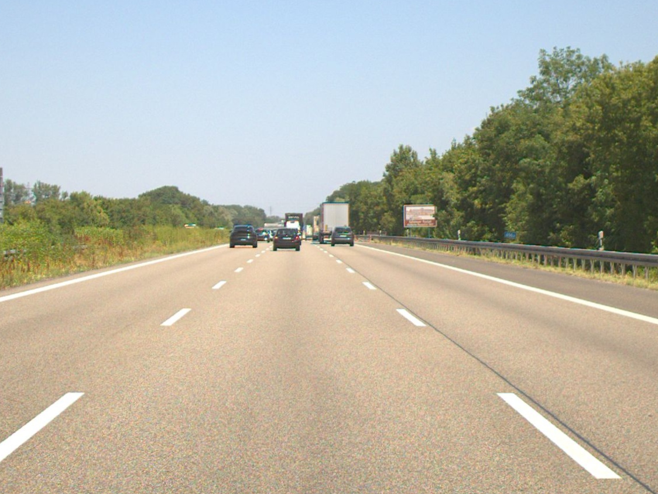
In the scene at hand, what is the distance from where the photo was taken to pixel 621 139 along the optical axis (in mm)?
71121

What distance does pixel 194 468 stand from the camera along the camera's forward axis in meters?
12.7

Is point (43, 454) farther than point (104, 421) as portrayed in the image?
No

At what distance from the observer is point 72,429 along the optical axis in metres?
14.9

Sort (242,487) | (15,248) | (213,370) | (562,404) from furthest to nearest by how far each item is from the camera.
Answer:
(15,248), (213,370), (562,404), (242,487)

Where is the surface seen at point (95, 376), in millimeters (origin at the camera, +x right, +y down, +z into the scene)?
(-2351, 1293, 20179)

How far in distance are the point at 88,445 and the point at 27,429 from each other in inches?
44.3

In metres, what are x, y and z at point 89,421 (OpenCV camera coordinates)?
(-1.86, 1.35, 15.60)

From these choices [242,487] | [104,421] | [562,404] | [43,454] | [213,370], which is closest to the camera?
[242,487]

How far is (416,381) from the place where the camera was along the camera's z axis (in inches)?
774

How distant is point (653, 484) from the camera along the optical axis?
1202cm

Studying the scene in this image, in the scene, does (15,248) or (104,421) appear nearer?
(104,421)

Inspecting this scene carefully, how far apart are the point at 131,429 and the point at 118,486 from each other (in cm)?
322

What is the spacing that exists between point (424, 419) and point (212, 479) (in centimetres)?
414

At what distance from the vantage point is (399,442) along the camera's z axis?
14.3 metres

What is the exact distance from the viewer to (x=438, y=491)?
11628mm

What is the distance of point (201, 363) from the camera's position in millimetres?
22064

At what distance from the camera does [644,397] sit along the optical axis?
18.1 m

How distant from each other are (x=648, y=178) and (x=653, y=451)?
190ft

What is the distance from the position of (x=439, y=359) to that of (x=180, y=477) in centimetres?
1072

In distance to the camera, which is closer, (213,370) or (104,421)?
(104,421)

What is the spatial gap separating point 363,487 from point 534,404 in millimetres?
5656

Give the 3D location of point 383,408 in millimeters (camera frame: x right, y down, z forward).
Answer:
(463, 1366, 17165)
